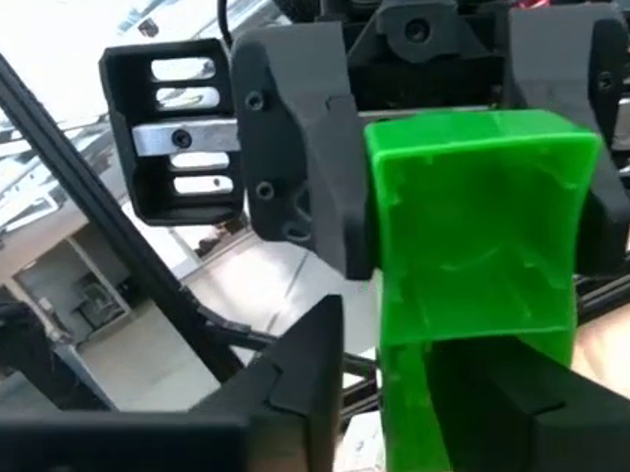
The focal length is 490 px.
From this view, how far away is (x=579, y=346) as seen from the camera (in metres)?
0.546

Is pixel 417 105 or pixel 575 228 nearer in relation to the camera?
pixel 575 228

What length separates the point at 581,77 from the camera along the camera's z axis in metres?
0.108

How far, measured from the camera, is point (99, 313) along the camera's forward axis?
4.906 meters

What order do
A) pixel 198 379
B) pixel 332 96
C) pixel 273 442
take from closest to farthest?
pixel 273 442 → pixel 332 96 → pixel 198 379

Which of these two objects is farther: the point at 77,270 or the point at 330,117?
the point at 77,270

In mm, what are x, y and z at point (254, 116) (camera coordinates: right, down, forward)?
(-16, -33, 132)

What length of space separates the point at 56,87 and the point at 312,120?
4542 millimetres

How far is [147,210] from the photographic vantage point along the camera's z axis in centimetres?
15.9

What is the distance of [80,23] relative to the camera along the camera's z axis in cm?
384.6

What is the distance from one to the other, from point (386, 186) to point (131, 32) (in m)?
4.557

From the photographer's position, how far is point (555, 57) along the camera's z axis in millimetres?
112

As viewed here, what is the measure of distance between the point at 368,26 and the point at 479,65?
0.035 meters

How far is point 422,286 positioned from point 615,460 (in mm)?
39

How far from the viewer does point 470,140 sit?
70 millimetres

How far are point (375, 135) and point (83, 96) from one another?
4.613 metres

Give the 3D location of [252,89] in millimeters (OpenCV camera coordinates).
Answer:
(-16, -39, 129)

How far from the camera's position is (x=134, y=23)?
4.005m

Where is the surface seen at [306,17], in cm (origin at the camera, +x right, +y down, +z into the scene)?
(-0.3, -9.3, 20.5)

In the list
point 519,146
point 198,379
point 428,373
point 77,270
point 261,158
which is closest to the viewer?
point 519,146

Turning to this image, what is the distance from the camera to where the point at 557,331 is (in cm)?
7.5

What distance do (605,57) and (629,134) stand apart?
3.0cm

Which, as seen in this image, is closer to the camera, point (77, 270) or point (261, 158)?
point (261, 158)
